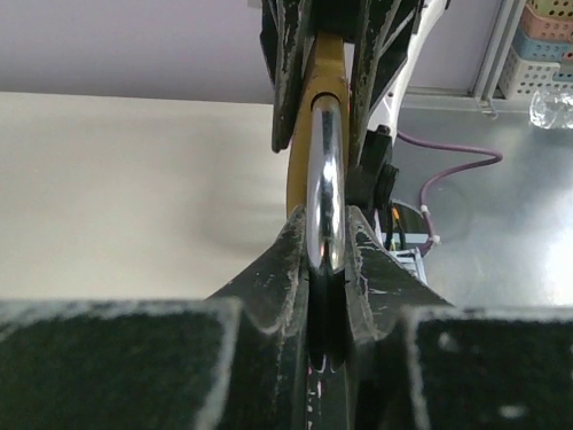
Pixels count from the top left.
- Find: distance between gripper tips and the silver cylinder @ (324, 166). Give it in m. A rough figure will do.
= 0.04
